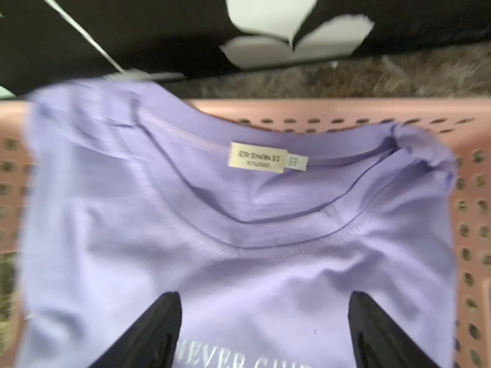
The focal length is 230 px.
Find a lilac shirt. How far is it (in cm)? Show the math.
Location: (146, 221)
Endpoints: (25, 223), (450, 223)
Apparent size = 450 - 25 = 425 px
Actual size: about 25.5 cm
Distance from the camera = focal length * actual size / apparent size = 230 * 25.5 / 425 = 13.8 cm
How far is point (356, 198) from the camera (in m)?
0.137
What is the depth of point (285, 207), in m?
0.144
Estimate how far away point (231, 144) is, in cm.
14.6
